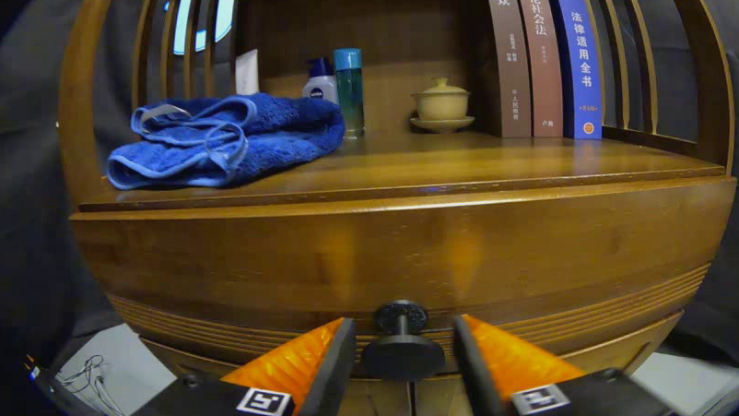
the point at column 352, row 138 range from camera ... 39.3 centimeters.
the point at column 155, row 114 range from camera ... 19.7 centimeters.
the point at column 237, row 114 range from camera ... 19.6 centimeters.
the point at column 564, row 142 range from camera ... 24.1 centimeters.
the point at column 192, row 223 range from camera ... 13.5 centimeters.
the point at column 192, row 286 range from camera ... 14.9 centimeters.
